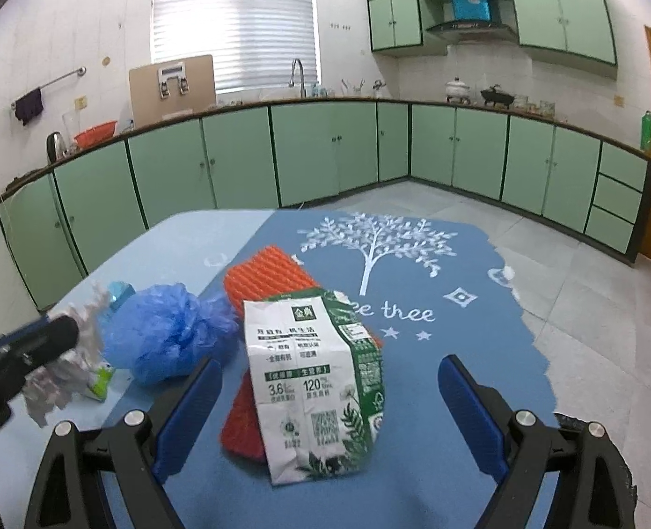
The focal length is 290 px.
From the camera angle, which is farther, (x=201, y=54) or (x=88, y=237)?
(x=201, y=54)

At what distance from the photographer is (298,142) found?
1.772 meters

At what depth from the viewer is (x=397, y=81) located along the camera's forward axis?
8.750ft

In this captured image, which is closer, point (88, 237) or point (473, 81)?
point (88, 237)

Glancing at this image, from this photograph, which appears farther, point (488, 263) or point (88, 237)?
point (88, 237)

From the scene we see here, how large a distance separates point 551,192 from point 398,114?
1410 millimetres

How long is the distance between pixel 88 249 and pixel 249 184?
106.3 cm

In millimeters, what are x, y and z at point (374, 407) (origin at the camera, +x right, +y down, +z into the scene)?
(26, 77, 140)

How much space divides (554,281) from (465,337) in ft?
4.280

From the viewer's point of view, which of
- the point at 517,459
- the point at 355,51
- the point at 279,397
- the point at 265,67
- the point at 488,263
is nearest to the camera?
the point at 517,459

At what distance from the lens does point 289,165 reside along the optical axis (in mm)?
1806

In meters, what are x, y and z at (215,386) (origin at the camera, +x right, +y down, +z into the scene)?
(-0.045, 0.048, 0.101)

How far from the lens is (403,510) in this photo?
0.105 m

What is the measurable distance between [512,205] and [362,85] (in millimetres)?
1804

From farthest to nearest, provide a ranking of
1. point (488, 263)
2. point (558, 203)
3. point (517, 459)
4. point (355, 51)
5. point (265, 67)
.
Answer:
point (355, 51) > point (265, 67) > point (558, 203) > point (488, 263) > point (517, 459)

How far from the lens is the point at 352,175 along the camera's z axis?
2147 millimetres

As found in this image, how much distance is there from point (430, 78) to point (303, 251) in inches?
118.22

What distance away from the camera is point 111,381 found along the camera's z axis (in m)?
0.183

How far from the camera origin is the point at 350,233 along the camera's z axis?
0.393 metres

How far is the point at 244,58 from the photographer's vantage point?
1.752 m

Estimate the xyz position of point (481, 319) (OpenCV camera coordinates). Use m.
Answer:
(0.140, 0.048, 0.226)

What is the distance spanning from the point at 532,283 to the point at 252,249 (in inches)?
49.76

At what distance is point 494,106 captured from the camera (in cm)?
173.0
